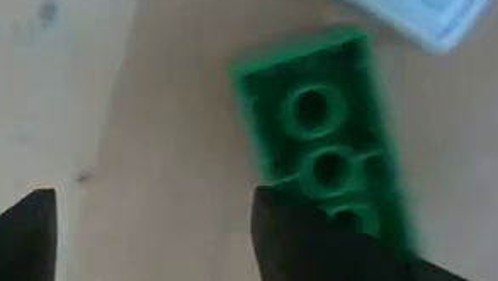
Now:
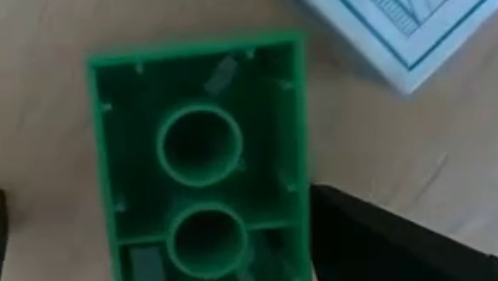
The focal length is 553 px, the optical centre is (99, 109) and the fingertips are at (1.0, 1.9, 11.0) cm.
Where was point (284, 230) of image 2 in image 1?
[378, 157]
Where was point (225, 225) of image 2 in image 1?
[338, 161]
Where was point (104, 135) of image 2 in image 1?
[255, 116]
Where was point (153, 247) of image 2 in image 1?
[294, 183]
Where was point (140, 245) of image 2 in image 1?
[286, 183]
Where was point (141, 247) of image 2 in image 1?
[288, 184]
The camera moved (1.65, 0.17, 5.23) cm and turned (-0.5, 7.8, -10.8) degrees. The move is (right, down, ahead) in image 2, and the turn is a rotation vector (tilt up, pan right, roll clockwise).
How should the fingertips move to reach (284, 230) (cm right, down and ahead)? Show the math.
Same point in image 1: (378, 157)
Lens distortion: small
With the camera's turn undone = (378, 157) rotated by (0.5, -7.8, 10.8) degrees = (277, 191)
Shift in y = 191 - 230 = -39 px
Pixels from centre = 191 - 109 = 82 px
Depth = (focal length * move down - pixels from centre * move ahead) / shift = (553 * 0.17 - 82 * 5.23) / (-39) = (94.01 - 428.86) / (-39) = -334.85 / (-39) = 8.6 cm
Right of the camera = (x - centre x) * depth / focal length = (284 - 99) * 8.6 / 553 = 2.9 cm
Down from the camera = (y - centre y) * depth / focal length = (230 - 109) * 8.6 / 553 = 1.9 cm
Offset = (right, down, depth) - fingertips = (2.9, 1.9, 8.6) - (1.0, 1.9, 11.0) = (1.9, 0.0, -2.4) cm
Would closing now pinch that exact spot? yes
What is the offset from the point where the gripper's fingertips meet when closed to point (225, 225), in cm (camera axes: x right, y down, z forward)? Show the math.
Same point in image 1: (338, 161)
Lens distortion: small
With the camera's turn undone = (338, 161) rotated by (0.5, -7.8, 10.8) degrees = (241, 189)
Shift in y = 189 - 225 = -36 px
Pixels from centre = 189 - 109 = 80 px
Depth = (focal length * move down - pixels from centre * move ahead) / shift = (553 * 0.17 - 80 * 5.23) / (-36) = (94.01 - 418.4) / (-36) = -324.39 / (-36) = 9.0 cm
Right of the camera = (x - centre x) * depth / focal length = (225 - 99) * 9.0 / 553 = 2.1 cm
Down from the camera = (y - centre y) * depth / focal length = (225 - 109) * 9.0 / 553 = 1.9 cm
Offset = (right, down, depth) - fingertips = (2.1, 1.9, 9.0) - (1.0, 1.9, 11.0) = (1.1, 0.0, -2.0) cm
Would closing now pinch that exact spot? yes
